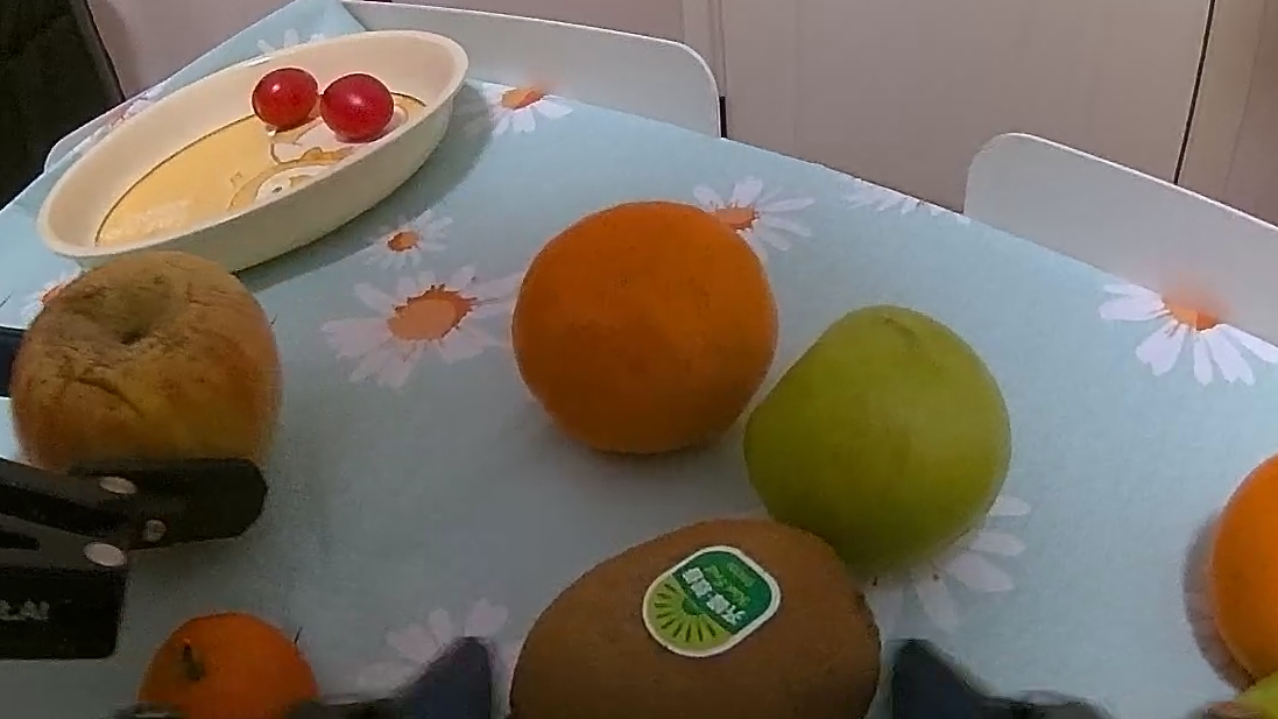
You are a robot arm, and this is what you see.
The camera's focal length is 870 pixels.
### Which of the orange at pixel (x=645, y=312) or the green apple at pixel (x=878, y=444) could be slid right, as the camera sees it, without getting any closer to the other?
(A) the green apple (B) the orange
A

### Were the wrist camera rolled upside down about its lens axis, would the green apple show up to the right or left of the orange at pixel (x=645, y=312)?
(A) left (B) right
A

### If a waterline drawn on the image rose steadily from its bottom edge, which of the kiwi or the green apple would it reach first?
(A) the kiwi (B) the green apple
A

